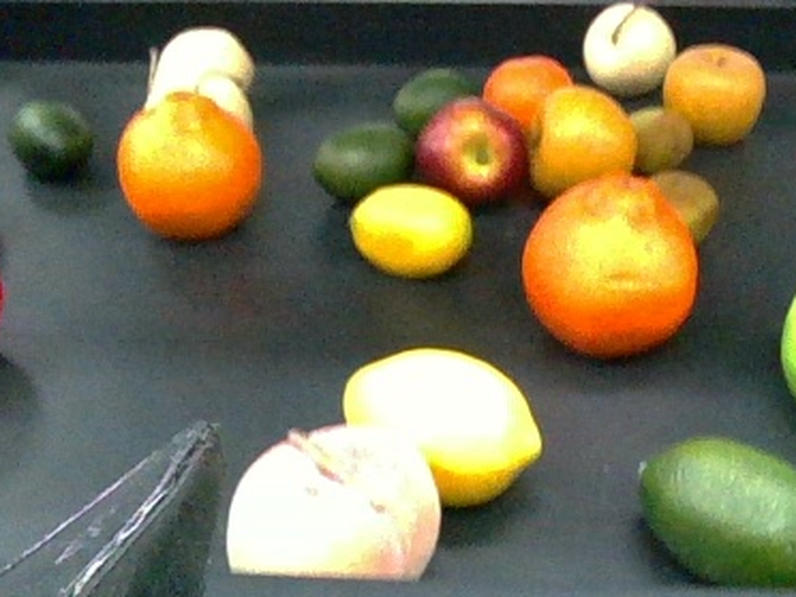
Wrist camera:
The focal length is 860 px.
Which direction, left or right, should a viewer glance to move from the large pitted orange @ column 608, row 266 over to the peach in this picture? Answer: left
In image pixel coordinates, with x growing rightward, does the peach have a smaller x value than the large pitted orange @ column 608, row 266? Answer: yes
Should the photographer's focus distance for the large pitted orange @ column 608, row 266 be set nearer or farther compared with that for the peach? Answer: farther
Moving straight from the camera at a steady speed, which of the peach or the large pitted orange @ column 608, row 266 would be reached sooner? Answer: the peach
